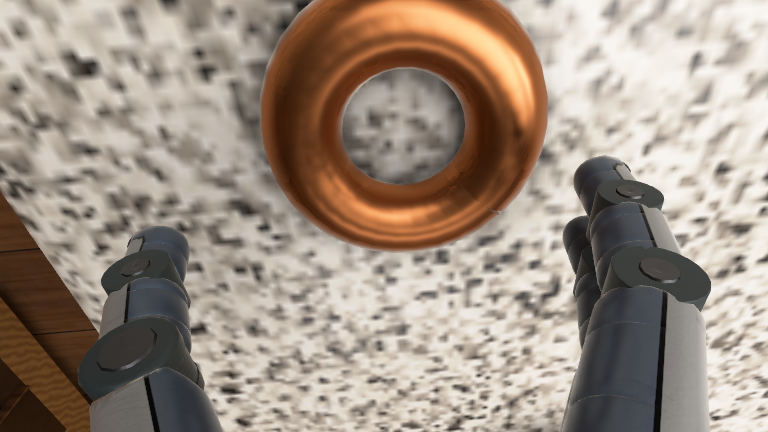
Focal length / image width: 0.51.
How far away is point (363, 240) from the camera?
0.137 m

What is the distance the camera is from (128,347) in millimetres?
75

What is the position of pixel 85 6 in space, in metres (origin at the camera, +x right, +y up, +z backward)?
(-0.084, 0.059, -0.112)

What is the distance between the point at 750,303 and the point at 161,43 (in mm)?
263

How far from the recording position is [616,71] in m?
0.127

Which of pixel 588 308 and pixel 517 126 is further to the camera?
pixel 517 126

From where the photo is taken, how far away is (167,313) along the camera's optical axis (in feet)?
0.283

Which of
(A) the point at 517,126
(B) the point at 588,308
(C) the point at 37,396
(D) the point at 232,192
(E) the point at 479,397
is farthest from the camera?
(C) the point at 37,396

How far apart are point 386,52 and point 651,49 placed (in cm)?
8.5

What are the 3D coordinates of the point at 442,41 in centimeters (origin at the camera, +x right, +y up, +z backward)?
(1.5, 4.5, -10.4)

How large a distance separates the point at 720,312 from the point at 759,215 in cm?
5.6

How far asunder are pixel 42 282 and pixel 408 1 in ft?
5.865

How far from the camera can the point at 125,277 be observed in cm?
9.5

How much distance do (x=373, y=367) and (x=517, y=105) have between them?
0.481 ft

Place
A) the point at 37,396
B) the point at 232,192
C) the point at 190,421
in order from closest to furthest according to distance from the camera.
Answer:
the point at 190,421 → the point at 232,192 → the point at 37,396

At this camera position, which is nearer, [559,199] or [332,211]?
[332,211]

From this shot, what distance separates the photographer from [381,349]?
0.195 metres

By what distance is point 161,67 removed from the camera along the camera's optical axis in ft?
0.399

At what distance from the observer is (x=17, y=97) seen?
12.5 cm

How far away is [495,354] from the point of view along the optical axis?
0.657ft

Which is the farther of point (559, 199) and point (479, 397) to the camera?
point (479, 397)

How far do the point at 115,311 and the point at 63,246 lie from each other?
99 millimetres

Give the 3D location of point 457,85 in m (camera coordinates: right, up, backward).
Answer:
(0.021, 0.038, -0.115)
